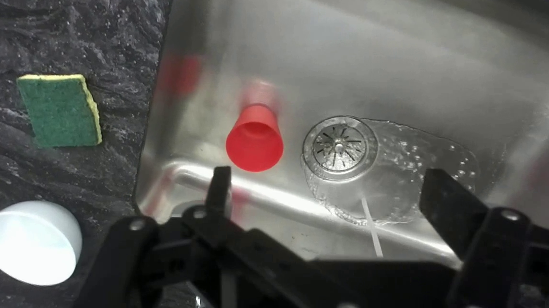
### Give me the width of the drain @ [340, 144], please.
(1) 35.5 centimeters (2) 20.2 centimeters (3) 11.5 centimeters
3

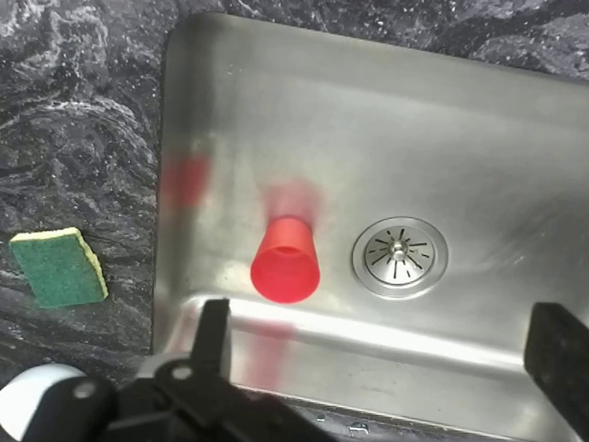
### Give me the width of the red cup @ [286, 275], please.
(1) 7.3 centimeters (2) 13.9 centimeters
1

